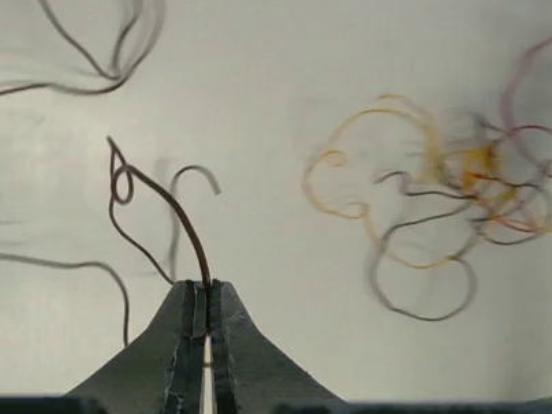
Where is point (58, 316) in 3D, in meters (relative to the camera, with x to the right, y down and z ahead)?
(-0.122, 0.061, 0.317)

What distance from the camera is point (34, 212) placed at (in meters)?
0.301

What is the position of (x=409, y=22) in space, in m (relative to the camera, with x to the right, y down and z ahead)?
(0.093, -0.130, 0.433)

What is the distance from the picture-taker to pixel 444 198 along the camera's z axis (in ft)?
1.596

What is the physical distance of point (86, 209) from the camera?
0.317m

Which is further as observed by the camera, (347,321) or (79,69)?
(347,321)

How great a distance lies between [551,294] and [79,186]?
47.8cm

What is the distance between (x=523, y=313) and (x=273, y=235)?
1.011 ft

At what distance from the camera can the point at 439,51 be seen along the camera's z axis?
455 mm

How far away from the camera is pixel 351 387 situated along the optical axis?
463 mm

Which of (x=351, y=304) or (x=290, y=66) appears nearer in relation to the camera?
(x=290, y=66)

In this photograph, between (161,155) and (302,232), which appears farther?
(302,232)

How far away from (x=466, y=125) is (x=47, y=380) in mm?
362

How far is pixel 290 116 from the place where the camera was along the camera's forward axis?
38.7 centimetres

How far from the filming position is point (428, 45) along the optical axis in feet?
1.469

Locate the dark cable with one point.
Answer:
(178, 208)

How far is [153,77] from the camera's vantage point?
327 millimetres

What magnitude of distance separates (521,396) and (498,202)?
0.215 m
